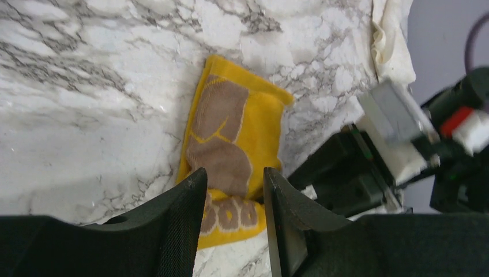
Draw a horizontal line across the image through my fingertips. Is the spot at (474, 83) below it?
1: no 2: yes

1

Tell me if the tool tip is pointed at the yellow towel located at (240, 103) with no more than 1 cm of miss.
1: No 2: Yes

1

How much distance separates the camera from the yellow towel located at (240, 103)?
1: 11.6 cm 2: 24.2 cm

2

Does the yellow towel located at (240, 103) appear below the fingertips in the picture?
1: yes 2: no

2

